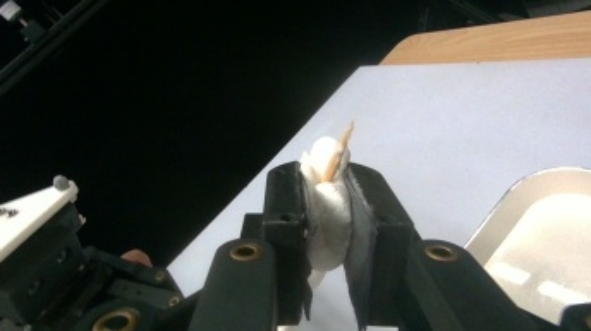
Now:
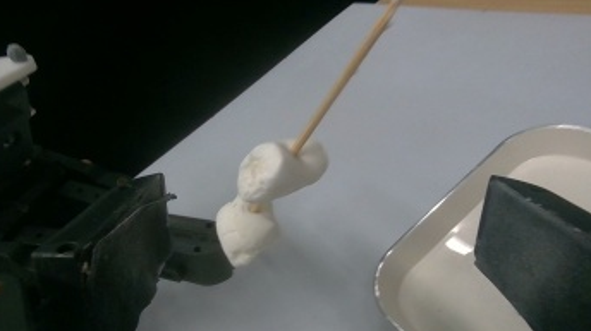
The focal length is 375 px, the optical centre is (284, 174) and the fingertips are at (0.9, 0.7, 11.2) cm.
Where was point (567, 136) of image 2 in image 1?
[567, 177]
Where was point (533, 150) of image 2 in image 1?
[540, 191]
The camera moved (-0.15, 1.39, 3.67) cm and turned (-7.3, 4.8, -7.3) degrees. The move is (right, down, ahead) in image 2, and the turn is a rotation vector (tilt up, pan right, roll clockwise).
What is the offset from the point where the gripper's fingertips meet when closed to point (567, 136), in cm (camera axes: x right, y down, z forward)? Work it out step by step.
In image 1: (567, 177)
Lens distortion: small
Without the rotation = (567, 177) rotated by (7.3, -4.8, 7.3) degrees = (521, 162)
Shift in x = 521 - 567 = -46 px
Pixels from centre = 521 - 284 = 237 px
Depth = (focal length * move right - pixels from centre * move ahead) / shift = (375 * (-0.15) - 237 * 3.67) / (-46) = (-56.25 - 869.79) / (-46) = -926.04 / (-46) = 20.1 cm
Right of the camera: about 15.4 cm
Down from the camera: about -2.1 cm
Offset = (right, down, depth) - fingertips = (15.4, -2.1, 20.1) - (0.9, 0.7, 11.2) = (14.5, -2.8, 8.9) cm
Between the fingers? no
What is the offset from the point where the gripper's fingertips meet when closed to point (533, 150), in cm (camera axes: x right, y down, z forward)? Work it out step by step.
In image 1: (540, 191)
Lens distortion: small
Without the rotation = (540, 191) rotated by (7.3, -4.8, 7.3) degrees = (495, 172)
Shift in x = 495 - 533 = -38 px
Pixels from centre = 495 - 284 = 211 px
Depth = (focal length * move right - pixels from centre * move ahead) / shift = (375 * (-0.15) - 211 * 3.67) / (-38) = (-56.25 - 774.37) / (-38) = -830.62 / (-38) = 21.9 cm
Right of the camera = (x - centre x) * depth / focal length = (533 - 284) * 21.9 / 375 = 14.5 cm
Down from the camera = (y - centre y) * depth / focal length = (150 - 174) * 21.9 / 375 = -1.4 cm
Offset = (right, down, depth) - fingertips = (14.5, -1.4, 21.9) - (0.9, 0.7, 11.2) = (13.6, -2.1, 10.7) cm
Between the fingers? no
